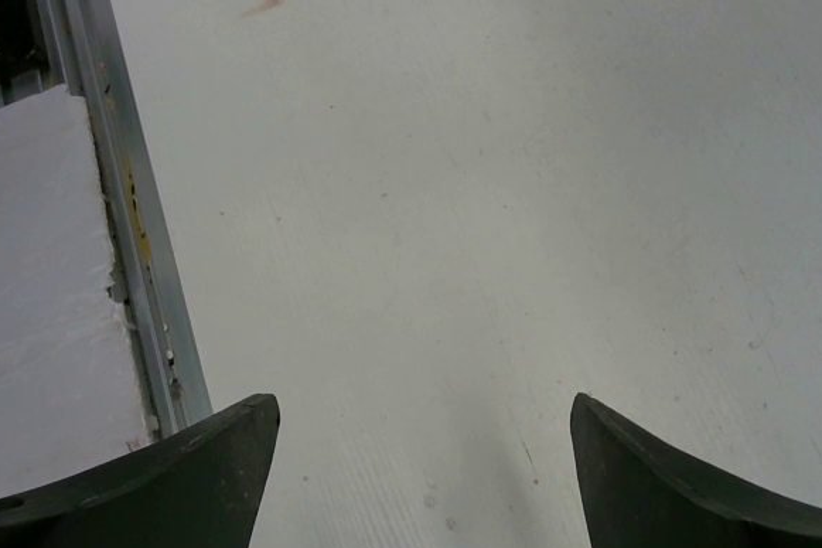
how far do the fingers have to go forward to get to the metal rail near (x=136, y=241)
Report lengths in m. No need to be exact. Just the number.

0.19

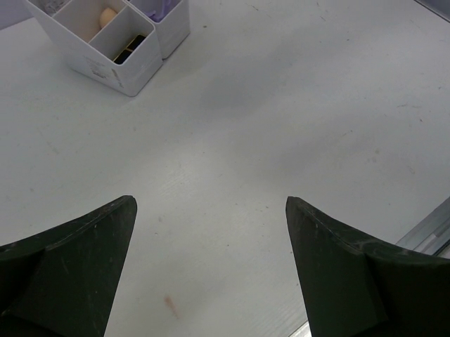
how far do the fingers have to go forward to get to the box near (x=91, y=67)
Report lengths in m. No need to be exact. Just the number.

0.31

